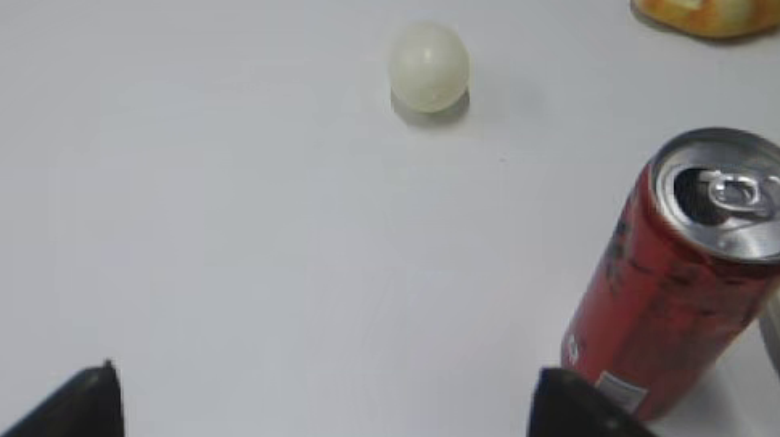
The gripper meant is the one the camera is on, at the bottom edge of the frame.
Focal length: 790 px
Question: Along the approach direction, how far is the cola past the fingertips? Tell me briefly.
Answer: 13.9 cm forward.

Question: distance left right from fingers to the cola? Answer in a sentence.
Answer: I'd say 12.0 cm right.

